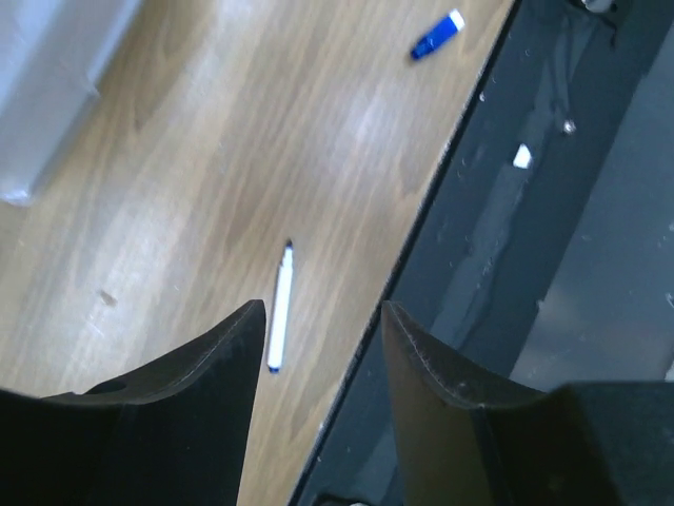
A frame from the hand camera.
Operator: In the actual world, the spot at pixel (330, 434) is how far from the spot at pixel (242, 24)? I need it in inches.
Robot: Best guess: 11.0 inches.
Operator: Distance of the spot at pixel (61, 304) from the lens? I need it in inches.
Robot: Estimated at 9.5 inches.
Operator: The spot at pixel (261, 54) from the spot at pixel (93, 112), distance? I need it in inches.
Robot: My estimate is 4.1 inches.
Operator: Okay, the spot at pixel (261, 54) versus the spot at pixel (330, 434): which one's closer to the camera?
Robot: That's the spot at pixel (261, 54).
Operator: depth of the spot at pixel (93, 112)
I need it in inches.
Robot: Maybe 9.1 inches.
Operator: If you stretched a string from the spot at pixel (61, 304) straight to the spot at pixel (338, 121), how long would it be? I need it in inches.
Robot: 8.0 inches or so.
Operator: Give me the range from the camera to the spot at pixel (151, 259). I need it in inches.
Robot: The depth is 9.8 inches.
